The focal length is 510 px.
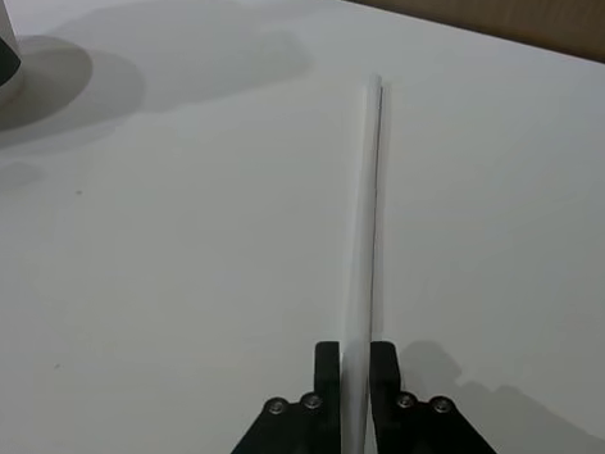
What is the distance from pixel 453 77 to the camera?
0.299m

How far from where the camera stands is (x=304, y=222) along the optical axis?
228 millimetres

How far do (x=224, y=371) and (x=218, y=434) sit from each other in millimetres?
23

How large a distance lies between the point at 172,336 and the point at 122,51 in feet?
0.661

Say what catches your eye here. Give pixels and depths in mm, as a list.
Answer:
- straw (368,226): 226 mm

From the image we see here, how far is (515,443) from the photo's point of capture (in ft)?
0.544

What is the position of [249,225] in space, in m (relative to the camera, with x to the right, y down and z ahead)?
(-0.023, -0.001, 0.226)

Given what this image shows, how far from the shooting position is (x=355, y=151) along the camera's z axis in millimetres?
257

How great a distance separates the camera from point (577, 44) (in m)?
0.312

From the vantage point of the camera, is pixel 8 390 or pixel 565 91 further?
pixel 565 91

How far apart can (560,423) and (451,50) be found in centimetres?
23.2

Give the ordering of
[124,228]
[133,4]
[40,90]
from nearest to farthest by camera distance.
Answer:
[124,228]
[40,90]
[133,4]

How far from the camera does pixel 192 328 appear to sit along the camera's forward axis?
0.634 ft

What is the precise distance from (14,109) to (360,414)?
24.0cm

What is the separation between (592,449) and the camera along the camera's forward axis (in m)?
0.164

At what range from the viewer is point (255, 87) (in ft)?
0.954

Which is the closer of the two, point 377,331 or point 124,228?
point 377,331

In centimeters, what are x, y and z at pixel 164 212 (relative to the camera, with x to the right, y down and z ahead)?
(-6.2, -0.6, 23.0)
